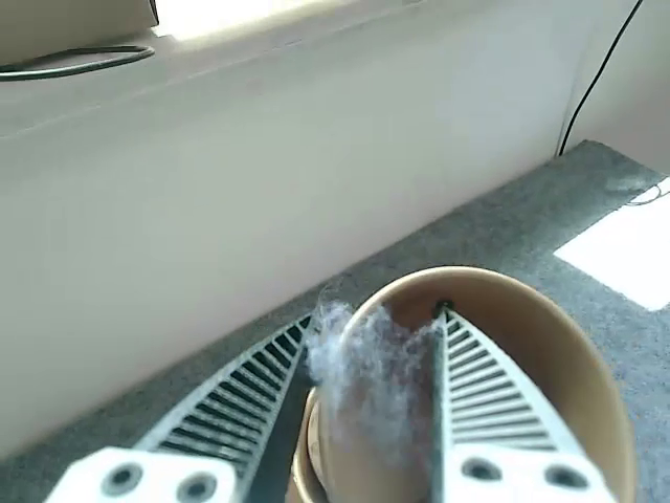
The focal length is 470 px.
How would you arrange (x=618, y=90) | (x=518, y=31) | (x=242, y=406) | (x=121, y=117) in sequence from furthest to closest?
(x=618, y=90) > (x=518, y=31) > (x=121, y=117) > (x=242, y=406)

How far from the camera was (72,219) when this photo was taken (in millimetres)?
311

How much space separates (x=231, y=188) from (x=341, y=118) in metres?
0.11

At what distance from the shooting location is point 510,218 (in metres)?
0.52

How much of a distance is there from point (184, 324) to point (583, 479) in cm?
38.2

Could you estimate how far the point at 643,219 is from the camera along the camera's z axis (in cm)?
49.2

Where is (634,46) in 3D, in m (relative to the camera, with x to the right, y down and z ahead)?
(0.364, -0.245, 0.570)

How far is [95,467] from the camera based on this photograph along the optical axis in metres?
0.07

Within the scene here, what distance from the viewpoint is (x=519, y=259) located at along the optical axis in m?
0.47

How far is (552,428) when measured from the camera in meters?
0.09

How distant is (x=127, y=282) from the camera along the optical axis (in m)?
0.36

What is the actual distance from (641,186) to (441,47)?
29.8 cm

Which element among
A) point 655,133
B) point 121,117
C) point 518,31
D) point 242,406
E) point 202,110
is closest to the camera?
point 242,406

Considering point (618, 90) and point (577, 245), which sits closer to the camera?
point (577, 245)

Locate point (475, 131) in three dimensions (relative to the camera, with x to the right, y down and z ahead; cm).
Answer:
(14.8, -12.3, 49.4)

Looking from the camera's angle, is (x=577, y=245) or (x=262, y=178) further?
(x=577, y=245)

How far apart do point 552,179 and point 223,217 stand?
1.305ft

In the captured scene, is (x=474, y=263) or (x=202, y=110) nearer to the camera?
(x=202, y=110)

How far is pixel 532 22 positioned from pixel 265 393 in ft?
1.56

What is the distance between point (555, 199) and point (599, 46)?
0.18m

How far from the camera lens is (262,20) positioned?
288 mm

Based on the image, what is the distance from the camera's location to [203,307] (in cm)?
41.6

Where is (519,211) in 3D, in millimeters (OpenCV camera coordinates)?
(207, -43, 529)
